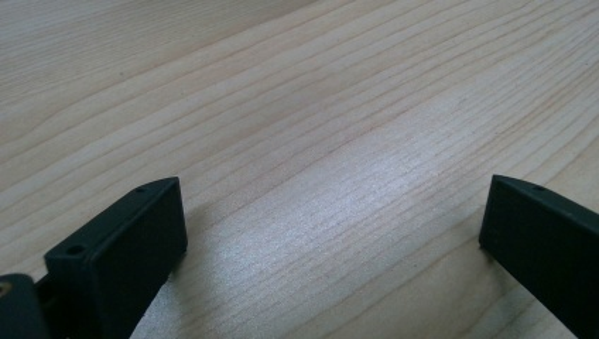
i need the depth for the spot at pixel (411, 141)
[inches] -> 4.0 inches
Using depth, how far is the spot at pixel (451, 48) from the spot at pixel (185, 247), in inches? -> 4.6 inches
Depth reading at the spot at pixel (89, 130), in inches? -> 3.9 inches
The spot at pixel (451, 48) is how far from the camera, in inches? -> 4.6 inches
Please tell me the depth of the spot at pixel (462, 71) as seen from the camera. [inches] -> 4.3 inches
